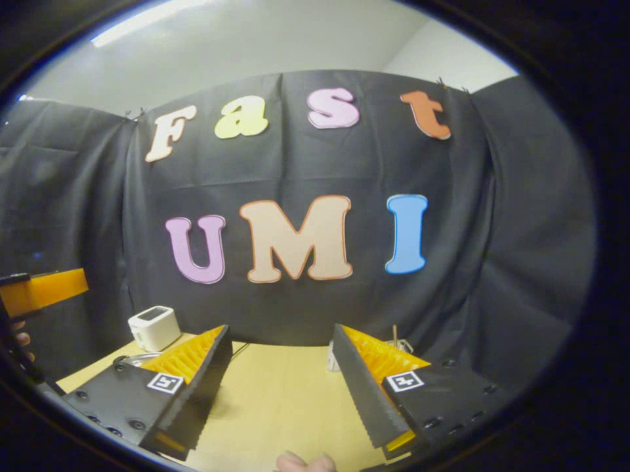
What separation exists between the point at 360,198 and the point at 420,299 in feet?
1.55

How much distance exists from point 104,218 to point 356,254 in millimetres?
1092

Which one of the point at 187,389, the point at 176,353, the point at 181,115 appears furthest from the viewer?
the point at 181,115

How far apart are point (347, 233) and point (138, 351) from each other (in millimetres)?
963

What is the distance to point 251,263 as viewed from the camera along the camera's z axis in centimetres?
69.7

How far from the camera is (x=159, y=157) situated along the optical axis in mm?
664

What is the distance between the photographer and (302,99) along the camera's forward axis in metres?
0.66

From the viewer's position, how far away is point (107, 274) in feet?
1.89

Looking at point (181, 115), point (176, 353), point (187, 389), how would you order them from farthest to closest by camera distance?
point (181, 115)
point (176, 353)
point (187, 389)

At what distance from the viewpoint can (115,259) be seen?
0.64 m

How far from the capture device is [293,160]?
66.5 cm

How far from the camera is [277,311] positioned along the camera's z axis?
714mm

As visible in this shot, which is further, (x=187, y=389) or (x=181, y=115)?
(x=181, y=115)

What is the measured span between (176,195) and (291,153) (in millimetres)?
478

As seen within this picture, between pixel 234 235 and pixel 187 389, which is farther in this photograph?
pixel 234 235

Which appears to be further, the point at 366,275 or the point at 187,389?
the point at 366,275

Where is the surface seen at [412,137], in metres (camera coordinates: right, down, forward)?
(0.374, -0.406, 0.642)

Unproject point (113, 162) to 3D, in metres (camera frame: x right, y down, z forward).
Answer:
(-0.970, -0.436, 0.616)

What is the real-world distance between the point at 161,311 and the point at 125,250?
0.41 m

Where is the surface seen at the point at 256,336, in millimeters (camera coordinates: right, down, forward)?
(-222, 460, 732)

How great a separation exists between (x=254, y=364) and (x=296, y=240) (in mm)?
525

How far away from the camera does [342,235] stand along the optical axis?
676 mm

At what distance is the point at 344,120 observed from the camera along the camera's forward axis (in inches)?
25.73
